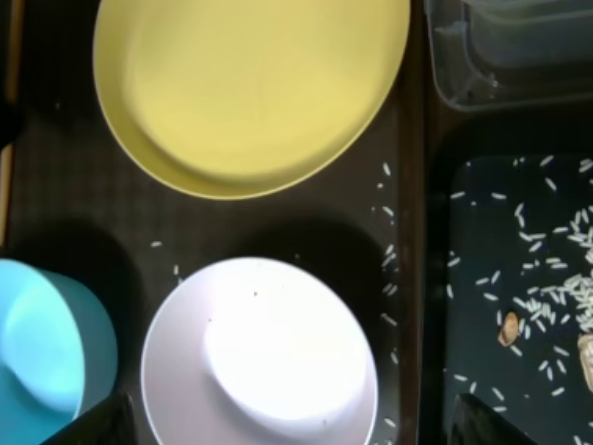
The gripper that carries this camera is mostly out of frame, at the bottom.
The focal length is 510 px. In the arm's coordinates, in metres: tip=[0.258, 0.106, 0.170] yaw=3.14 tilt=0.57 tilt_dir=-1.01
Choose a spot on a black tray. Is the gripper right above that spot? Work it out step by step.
Black tray: at (576, 135)
Where the gripper would land: (399, 334)
Gap right in the image: about 0.083 m
Gap up in the image: about 0.096 m
Image right, in the arm's axes = (cos(yaw), sin(yaw)) = (cos(3.14), sin(3.14)) = (-1.000, 0.002)
Image up, in the arm's axes = (-sin(yaw), cos(yaw)) = (-0.002, -1.000)
Move = gap right * image right + gap up * image up = 0.083 * (-1.000, 0.002) + 0.096 * (-0.002, -1.000) = (-0.083, -0.096) m
Goal = tip + move = (0.258, 0.106) + (-0.083, -0.096) = (0.175, 0.010) m
Distance to move = sqrt((-0.083)^2 + (-0.096)^2) = 0.127 m
Lined up (within 0.02 m)? 0.127 >= 0.02, so no
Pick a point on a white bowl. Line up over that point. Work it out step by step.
White bowl: at (258, 365)
Where the gripper would land: (399, 334)
Gap right in the image: about -0.077 m
Gap up in the image: about -0.020 m
Image right, in the arm's axes = (cos(yaw), sin(yaw)) = (cos(3.14), sin(3.14)) = (-1.000, 0.002)
Image up, in the arm's axes = (-sin(yaw), cos(yaw)) = (-0.002, -1.000)
Move = gap right * image right + gap up * image up = -0.077 * (-1.000, 0.002) + (-0.020) * (-0.002, -1.000) = (0.077, 0.020) m
Goal = tip + move = (0.258, 0.106) + (0.077, 0.020) = (0.335, 0.126) m
Distance to move = sqrt(0.077^2 + 0.020^2) = 0.080 m
Already lined up (within 0.02 m)? 0.080 >= 0.02, so no
